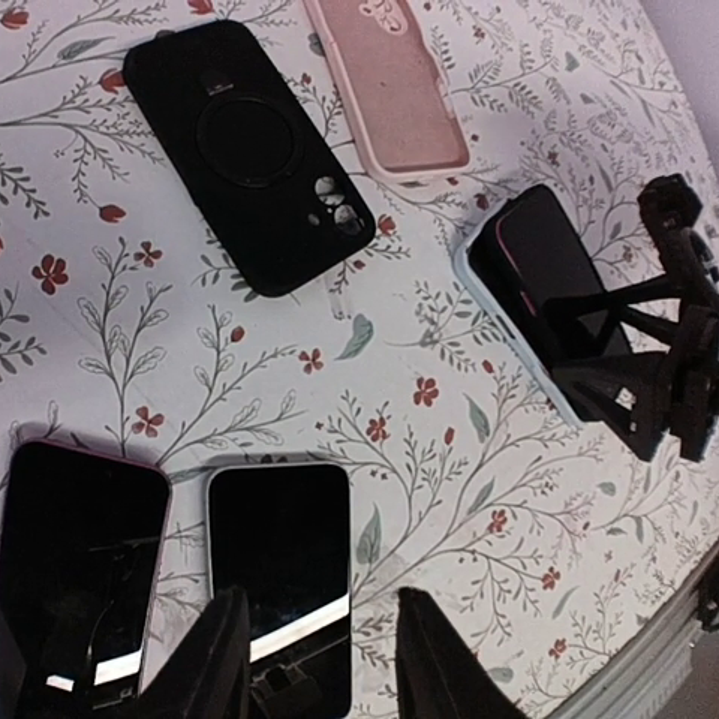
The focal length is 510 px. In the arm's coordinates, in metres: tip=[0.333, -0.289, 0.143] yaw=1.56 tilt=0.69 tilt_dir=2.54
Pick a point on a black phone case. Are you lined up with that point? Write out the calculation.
Black phone case: at (283, 208)
Spot straight below the gripper: (197, 502)
Error right in the image ≈ 0.037 m
Error up in the image ≈ 0.136 m
Image right, in the arm's axes = (cos(yaw), sin(yaw)) = (cos(1.56), sin(1.56)) = (0.011, 1.000)
Image up, in the arm's axes = (-sin(yaw), cos(yaw)) = (-1.000, 0.011)
Move = error right × image right + error up × image up = 0.037 × (0.011, 1.000) + 0.136 × (-1.000, 0.011) = (-0.136, 0.038) m
New position = tip + move = (0.333, -0.289) + (-0.136, 0.038) = (0.197, -0.251) m
Distance to move = √((-0.136)² + 0.038²) = 0.141 m
Lined up (within 0.02 m)? 0.141 ≥ 0.02, so no
